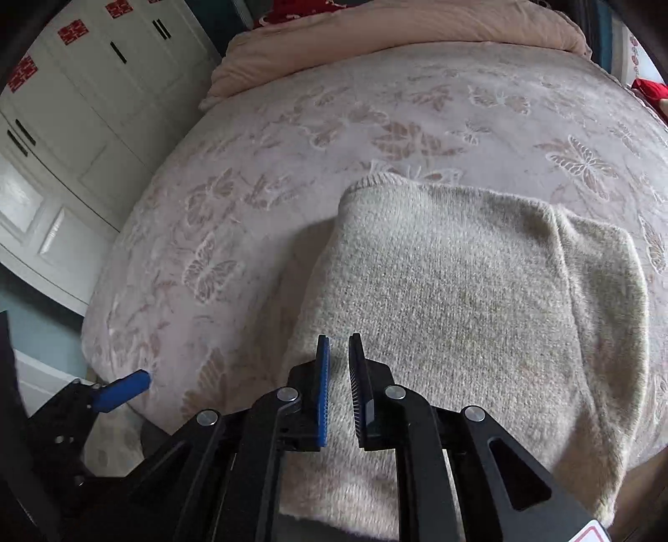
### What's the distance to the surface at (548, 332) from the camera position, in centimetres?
11.6

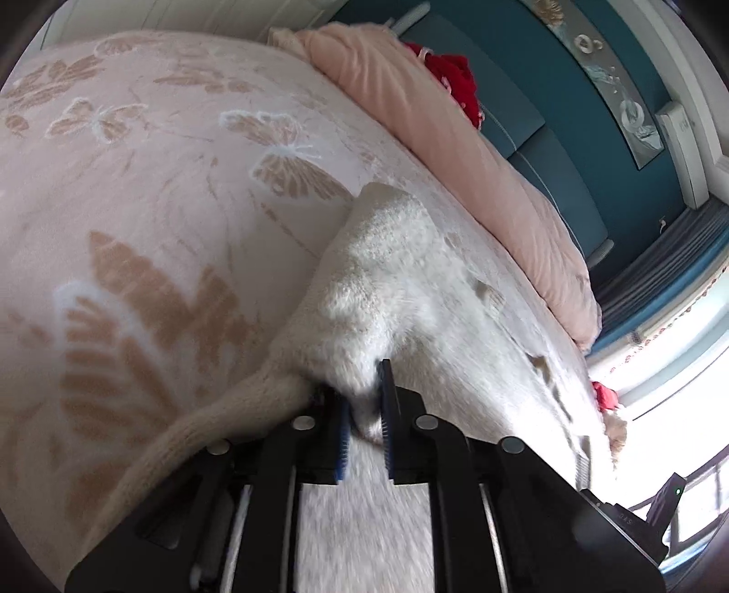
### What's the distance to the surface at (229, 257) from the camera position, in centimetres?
11.0

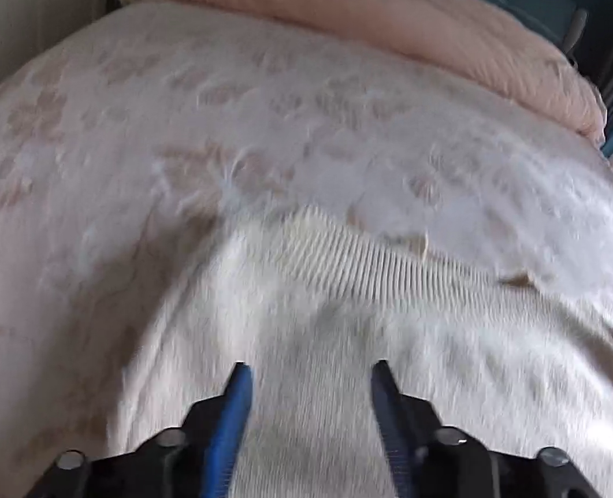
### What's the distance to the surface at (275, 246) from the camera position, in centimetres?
27.8

